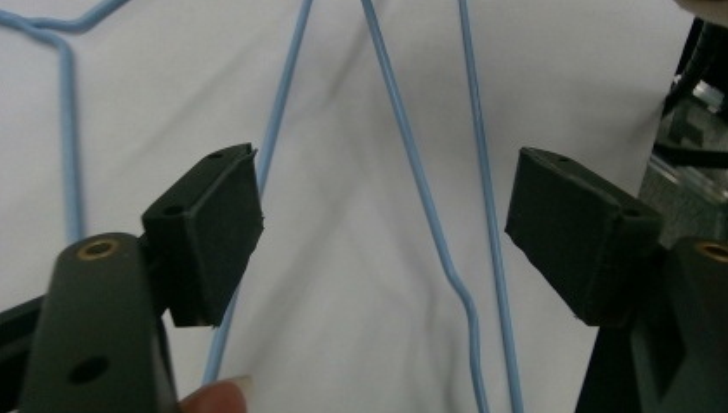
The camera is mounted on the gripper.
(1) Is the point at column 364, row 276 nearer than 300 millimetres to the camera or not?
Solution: yes
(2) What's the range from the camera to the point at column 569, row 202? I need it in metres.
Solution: 0.089 metres
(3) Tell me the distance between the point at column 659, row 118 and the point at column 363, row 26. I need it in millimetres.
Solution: 210 millimetres
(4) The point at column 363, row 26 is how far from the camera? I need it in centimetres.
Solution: 22.0 centimetres
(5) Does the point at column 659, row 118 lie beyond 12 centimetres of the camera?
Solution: yes
